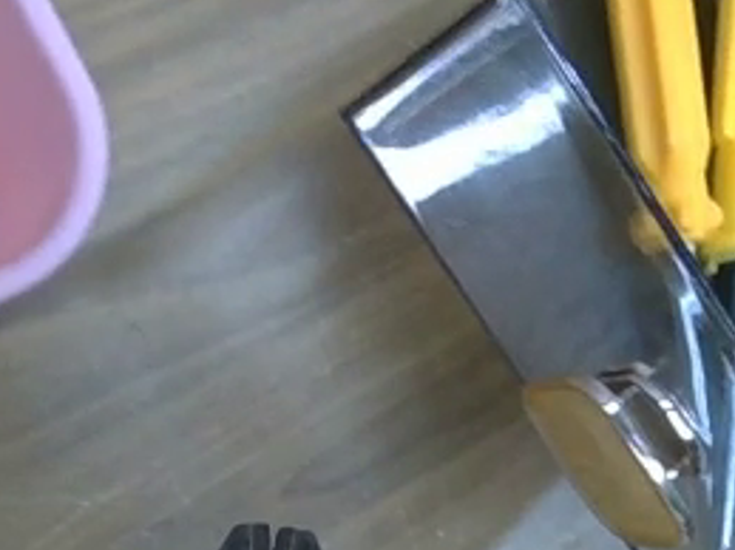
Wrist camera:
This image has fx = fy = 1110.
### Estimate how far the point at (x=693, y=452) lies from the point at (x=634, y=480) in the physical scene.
1.3cm

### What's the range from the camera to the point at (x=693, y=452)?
20.0cm

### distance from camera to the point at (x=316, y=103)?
31.0cm

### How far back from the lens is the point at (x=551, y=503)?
32.0cm

